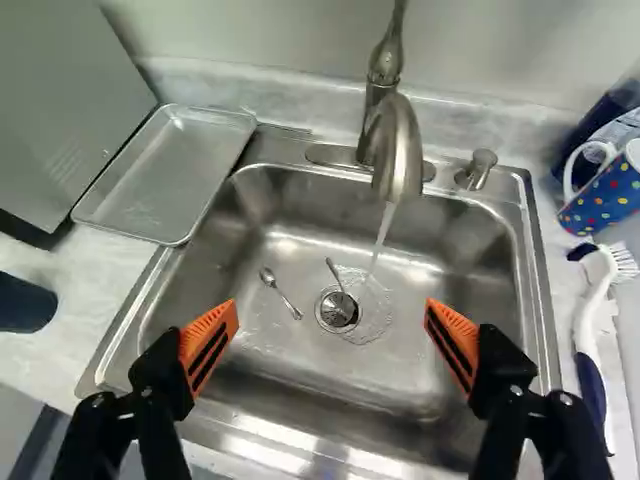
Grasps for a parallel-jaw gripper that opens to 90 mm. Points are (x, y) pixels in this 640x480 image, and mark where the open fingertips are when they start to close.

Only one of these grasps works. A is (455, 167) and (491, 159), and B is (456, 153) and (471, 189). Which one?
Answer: A

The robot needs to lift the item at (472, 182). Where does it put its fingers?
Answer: [[456, 156], [500, 179]]

